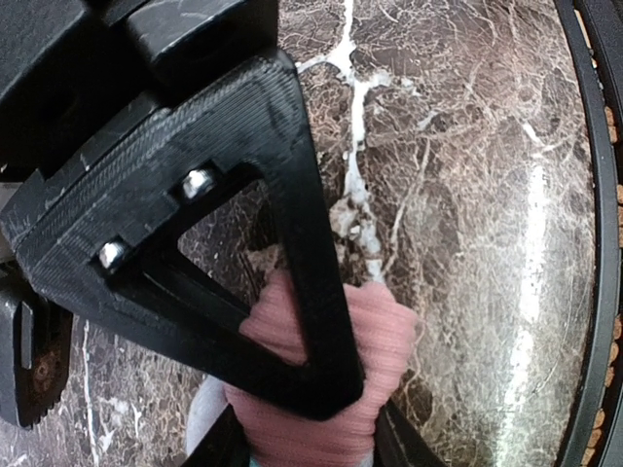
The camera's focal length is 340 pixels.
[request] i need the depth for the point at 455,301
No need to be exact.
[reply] ~4 in
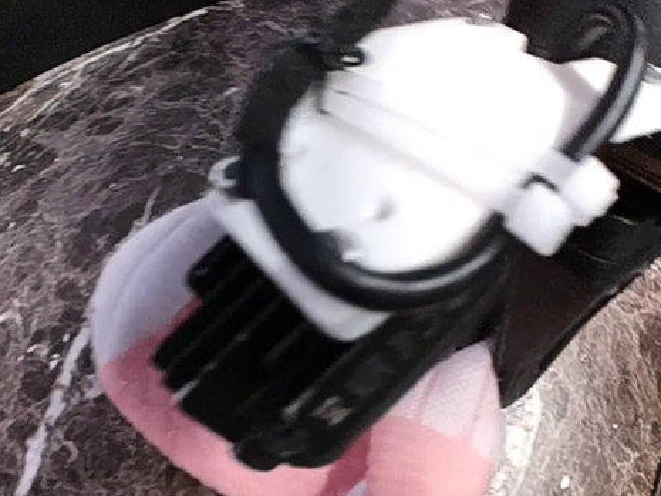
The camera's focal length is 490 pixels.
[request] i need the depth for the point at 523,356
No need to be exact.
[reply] ~5 in
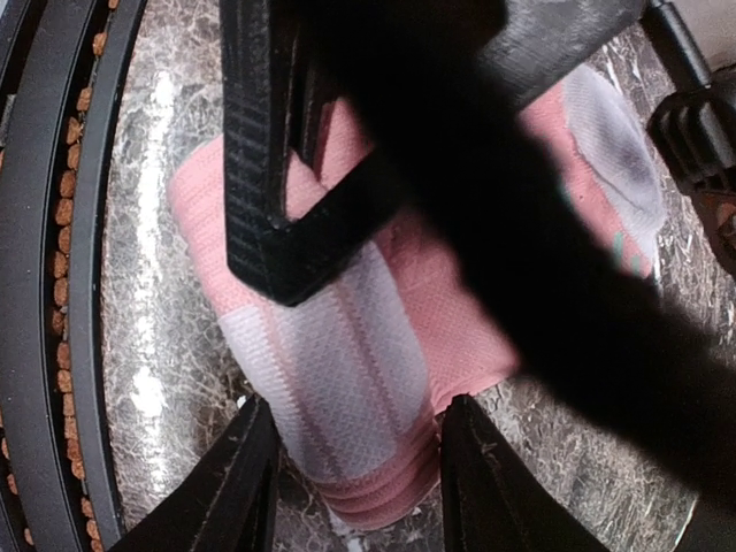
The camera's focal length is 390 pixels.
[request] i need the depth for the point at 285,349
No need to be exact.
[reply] ~3 in
